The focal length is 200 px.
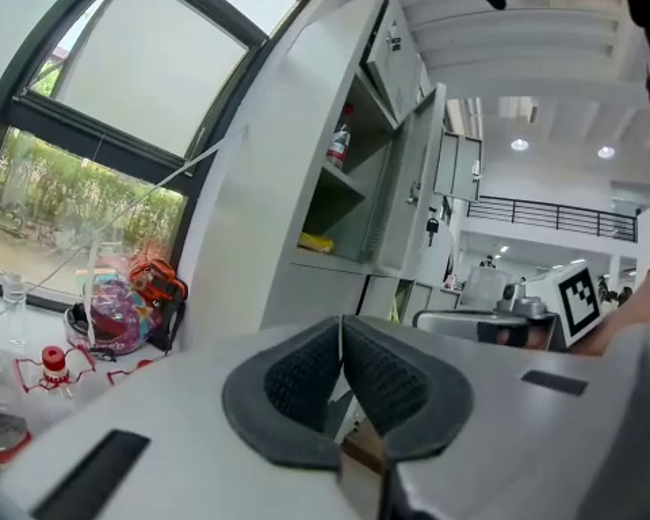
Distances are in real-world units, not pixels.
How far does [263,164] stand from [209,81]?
80.2cm

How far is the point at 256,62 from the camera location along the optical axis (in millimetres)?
708

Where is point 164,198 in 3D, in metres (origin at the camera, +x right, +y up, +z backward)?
(-0.702, 0.237, -0.739)

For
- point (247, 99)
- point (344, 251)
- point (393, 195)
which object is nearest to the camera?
point (393, 195)

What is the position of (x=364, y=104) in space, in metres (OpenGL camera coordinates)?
(0.107, 0.428, -0.455)

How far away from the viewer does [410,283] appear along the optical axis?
3.366ft

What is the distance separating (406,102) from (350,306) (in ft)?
2.334

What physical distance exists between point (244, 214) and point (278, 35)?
44.26 inches

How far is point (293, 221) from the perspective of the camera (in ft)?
1.157

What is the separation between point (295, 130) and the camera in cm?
39.1

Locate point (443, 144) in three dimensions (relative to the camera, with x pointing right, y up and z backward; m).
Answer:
(0.714, 0.678, -0.971)

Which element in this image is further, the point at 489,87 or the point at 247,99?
the point at 489,87

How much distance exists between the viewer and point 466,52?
0.979m

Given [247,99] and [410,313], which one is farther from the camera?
[410,313]

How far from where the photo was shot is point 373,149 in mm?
602

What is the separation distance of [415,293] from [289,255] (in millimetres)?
870

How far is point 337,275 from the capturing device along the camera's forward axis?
0.495 m

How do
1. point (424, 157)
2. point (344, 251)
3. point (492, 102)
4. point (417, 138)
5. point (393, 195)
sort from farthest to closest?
point (492, 102) > point (344, 251) > point (393, 195) > point (417, 138) > point (424, 157)

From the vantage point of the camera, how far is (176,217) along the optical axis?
0.790m

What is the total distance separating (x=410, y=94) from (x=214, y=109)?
0.869 meters

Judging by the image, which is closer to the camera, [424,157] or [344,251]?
[424,157]

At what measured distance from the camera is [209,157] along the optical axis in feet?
2.488

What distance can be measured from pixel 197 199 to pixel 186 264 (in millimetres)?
279
